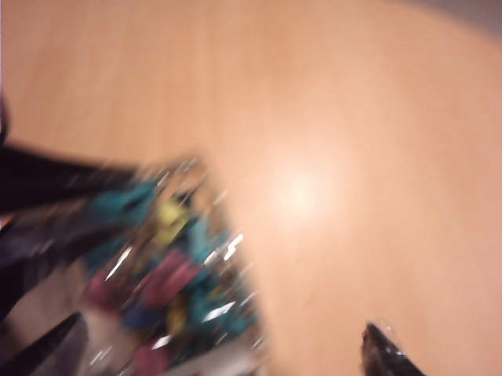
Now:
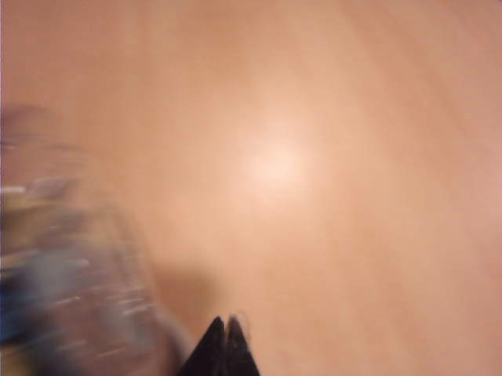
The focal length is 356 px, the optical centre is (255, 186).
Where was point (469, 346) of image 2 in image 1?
out of view
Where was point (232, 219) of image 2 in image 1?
[283, 252]
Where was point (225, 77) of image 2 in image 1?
[285, 127]
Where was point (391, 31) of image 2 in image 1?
[436, 100]
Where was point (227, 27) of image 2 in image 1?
[290, 83]
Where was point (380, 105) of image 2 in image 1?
[420, 167]
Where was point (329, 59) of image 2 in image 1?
[377, 120]
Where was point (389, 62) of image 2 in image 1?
[432, 128]
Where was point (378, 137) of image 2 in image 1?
[416, 196]
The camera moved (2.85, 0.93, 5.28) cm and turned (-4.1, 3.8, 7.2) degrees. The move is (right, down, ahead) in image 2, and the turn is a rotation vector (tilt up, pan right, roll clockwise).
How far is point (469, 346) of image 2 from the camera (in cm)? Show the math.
In image 1: out of view, so can't triangulate
Depth ≈ 24.4 cm
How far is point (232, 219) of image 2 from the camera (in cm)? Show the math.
In image 1: (283, 252)
Lens distortion: small
Without the rotation = (283, 252) rotated by (4.1, -3.8, -7.2) degrees = (266, 223)
Parallax in x = 266 − 232 = 34 px
Pixels from centre = 266 − 255 = 11 px
Depth = (focal length × move right − pixels from centre × move ahead) ÷ parallax = (356 × 2.85 − 11 × 5.28) ÷ 34 = (1014.6 − 58.08) ÷ 34 = 956.52 ÷ 34 = 28.1 cm
